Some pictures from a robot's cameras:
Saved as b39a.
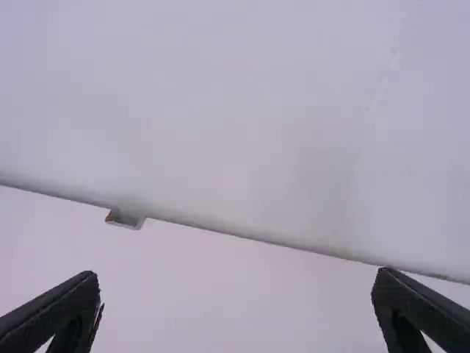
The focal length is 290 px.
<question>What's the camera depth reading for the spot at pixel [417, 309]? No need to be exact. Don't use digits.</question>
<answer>Seven centimetres</answer>
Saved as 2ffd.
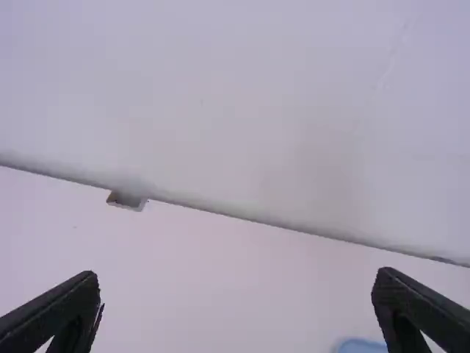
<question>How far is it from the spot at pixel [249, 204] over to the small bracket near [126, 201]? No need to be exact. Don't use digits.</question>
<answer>Twenty-two centimetres</answer>
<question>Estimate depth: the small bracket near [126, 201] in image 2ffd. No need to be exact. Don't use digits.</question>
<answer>Fifty-one centimetres</answer>
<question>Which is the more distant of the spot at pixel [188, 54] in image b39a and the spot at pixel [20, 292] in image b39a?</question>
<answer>The spot at pixel [20, 292] in image b39a</answer>
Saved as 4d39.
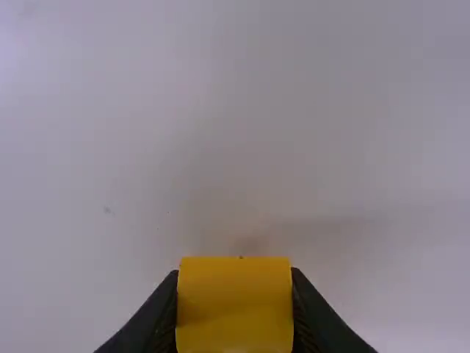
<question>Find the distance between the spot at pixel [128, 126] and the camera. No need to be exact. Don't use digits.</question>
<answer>Nine centimetres</answer>
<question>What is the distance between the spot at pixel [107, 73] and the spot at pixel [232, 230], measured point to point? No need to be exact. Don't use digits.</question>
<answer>Seven centimetres</answer>
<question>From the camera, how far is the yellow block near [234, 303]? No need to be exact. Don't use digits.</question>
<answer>Eight centimetres</answer>
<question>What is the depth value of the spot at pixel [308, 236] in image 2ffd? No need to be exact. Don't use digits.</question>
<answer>Fifty-one centimetres</answer>
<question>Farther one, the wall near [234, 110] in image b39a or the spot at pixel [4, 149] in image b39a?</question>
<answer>The spot at pixel [4, 149] in image b39a</answer>
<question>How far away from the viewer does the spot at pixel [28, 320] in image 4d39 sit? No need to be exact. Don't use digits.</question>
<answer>Fourteen centimetres</answer>
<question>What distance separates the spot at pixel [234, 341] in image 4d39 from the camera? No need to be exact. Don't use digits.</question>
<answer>Eight centimetres</answer>
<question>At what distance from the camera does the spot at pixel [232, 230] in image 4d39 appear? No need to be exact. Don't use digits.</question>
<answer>Eleven centimetres</answer>
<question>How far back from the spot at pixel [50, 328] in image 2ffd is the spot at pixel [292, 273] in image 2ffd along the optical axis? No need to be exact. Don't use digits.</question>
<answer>Thirty-eight centimetres</answer>
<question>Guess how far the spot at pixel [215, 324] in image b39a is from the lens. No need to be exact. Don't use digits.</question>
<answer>Forty centimetres</answer>
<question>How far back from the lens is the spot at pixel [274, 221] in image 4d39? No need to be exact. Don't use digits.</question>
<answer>Eleven centimetres</answer>
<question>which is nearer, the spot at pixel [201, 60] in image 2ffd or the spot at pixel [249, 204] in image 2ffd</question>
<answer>The spot at pixel [201, 60] in image 2ffd</answer>
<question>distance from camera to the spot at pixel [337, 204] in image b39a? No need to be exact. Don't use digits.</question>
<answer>Forty-five centimetres</answer>
